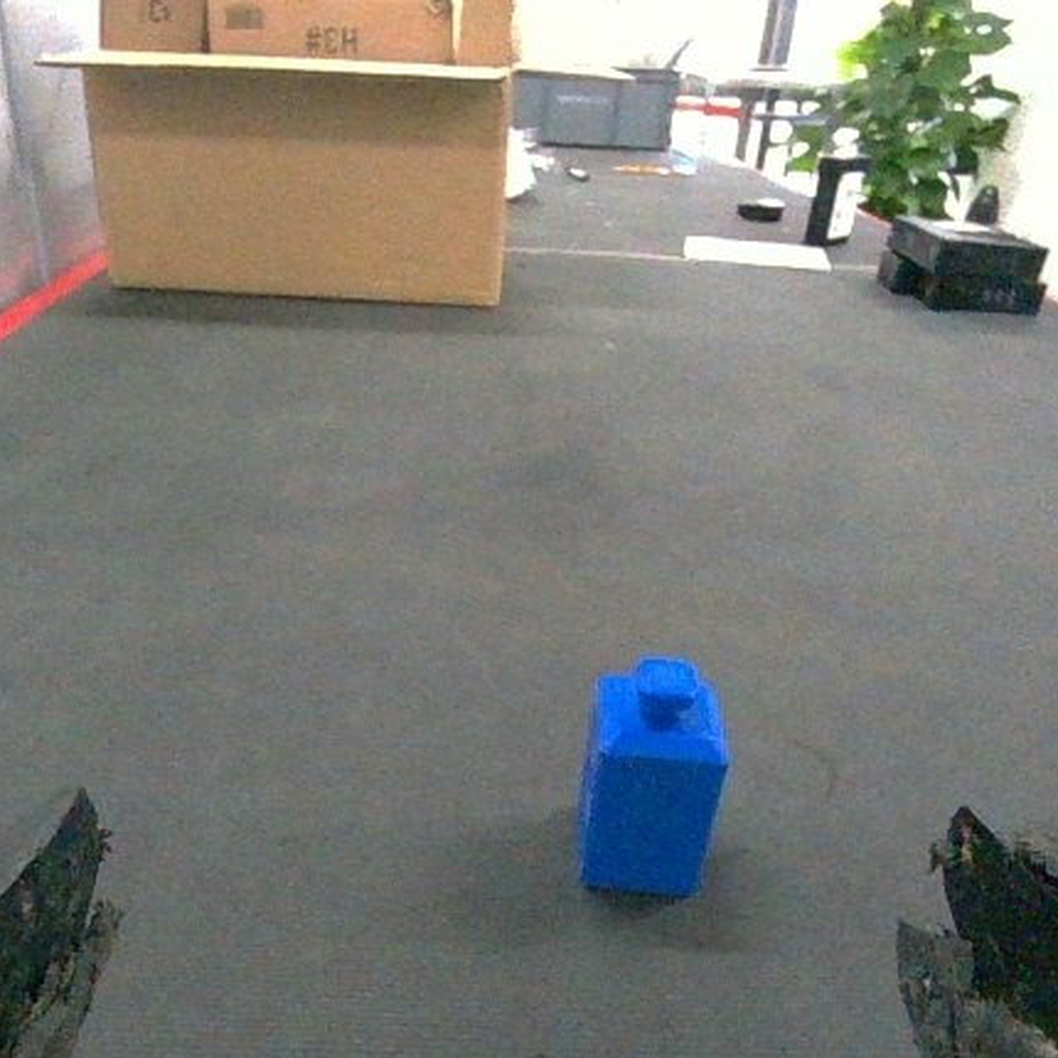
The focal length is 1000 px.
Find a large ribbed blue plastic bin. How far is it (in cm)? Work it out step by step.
Position in the image: (655, 773)
Edges: (587, 766), (721, 784)
Span in pixels = √((721 - 587)² + (784 - 766)²) = 135 px
True span ≈ 4.8 cm
Distance = focal length × true span / span in pixels = 1000 × 4.8 / 135 = 35.6 cm
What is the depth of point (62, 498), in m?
0.677
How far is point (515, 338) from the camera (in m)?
1.059
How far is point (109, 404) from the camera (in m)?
0.841
